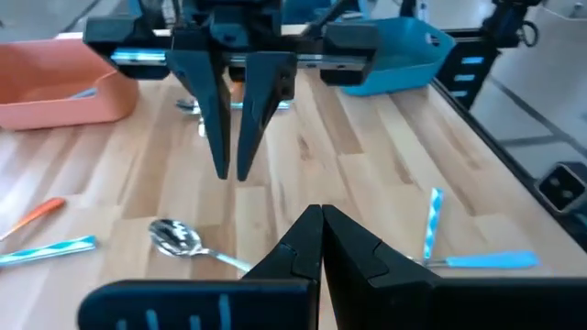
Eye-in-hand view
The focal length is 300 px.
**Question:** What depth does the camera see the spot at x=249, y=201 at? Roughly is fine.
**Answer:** ~35cm

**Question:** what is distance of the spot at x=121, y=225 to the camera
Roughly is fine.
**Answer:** ~32cm

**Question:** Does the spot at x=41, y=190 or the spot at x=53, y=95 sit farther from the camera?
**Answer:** the spot at x=53, y=95

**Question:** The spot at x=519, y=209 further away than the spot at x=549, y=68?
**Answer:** no

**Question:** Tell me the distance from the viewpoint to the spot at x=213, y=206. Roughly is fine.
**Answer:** ~34cm

